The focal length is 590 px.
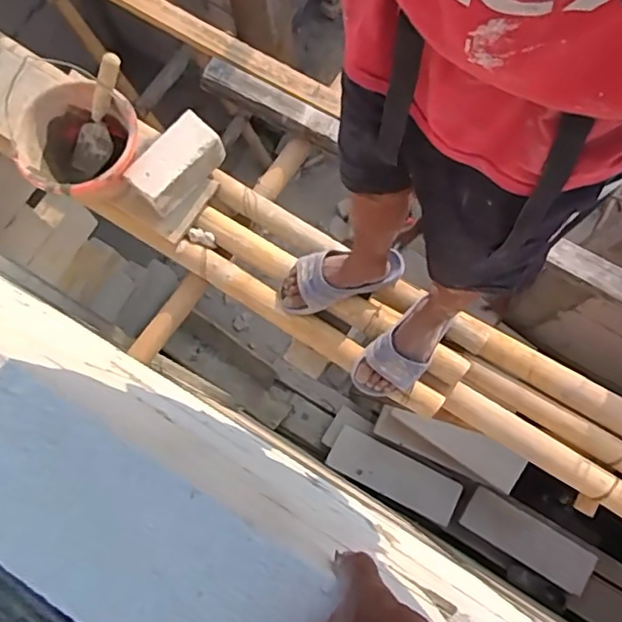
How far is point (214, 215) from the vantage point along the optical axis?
1.284m

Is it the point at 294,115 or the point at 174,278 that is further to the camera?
the point at 174,278

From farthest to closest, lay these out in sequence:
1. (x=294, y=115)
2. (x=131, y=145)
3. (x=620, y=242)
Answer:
1. (x=620, y=242)
2. (x=294, y=115)
3. (x=131, y=145)

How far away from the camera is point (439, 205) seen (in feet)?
2.302

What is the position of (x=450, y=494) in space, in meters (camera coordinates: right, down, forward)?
(0.581, 0.767, 2.453)

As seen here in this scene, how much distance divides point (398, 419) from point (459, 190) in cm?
201.2

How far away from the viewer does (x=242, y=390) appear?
2.677 m

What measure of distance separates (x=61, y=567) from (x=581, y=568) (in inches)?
100.72

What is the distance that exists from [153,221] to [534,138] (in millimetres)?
952

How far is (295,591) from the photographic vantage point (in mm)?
341

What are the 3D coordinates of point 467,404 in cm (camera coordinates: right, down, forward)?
(33.1, 19.8, 123.8)

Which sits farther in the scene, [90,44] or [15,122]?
[90,44]

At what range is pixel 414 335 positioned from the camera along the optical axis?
1.155 metres

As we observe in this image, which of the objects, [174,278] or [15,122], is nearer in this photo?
[15,122]

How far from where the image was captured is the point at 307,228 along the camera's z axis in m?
1.264

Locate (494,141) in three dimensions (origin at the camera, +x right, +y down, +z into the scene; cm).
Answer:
(15.7, -14.5, 50.2)

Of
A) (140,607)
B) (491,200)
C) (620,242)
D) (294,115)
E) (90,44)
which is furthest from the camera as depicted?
(90,44)

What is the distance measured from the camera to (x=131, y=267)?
2.410 m

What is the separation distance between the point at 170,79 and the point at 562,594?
8.448ft

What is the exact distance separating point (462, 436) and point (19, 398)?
7.757ft

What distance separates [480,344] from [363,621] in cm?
97.4

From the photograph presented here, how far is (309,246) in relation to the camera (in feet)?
4.246

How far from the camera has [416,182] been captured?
0.707 metres
